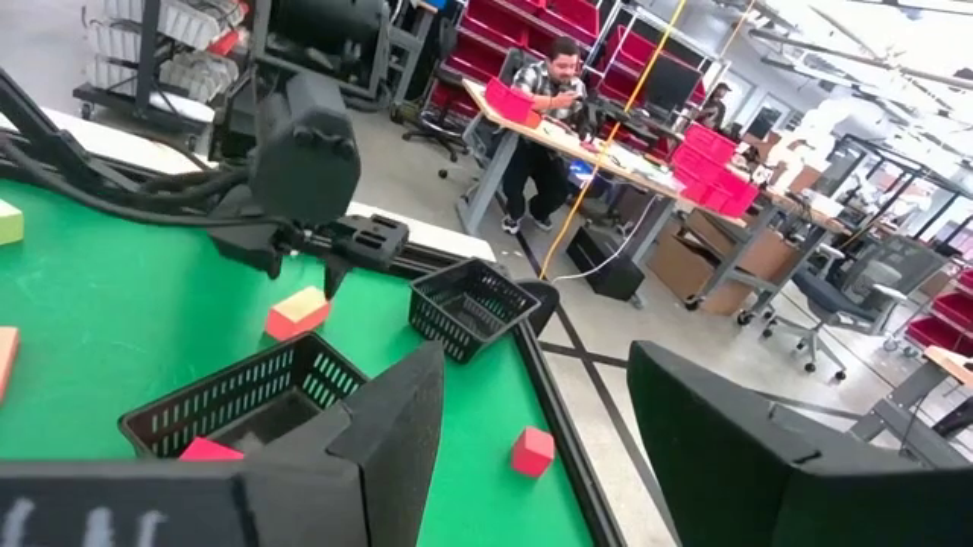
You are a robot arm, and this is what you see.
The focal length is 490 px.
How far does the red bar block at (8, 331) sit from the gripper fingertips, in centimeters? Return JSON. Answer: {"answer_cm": 41.2}
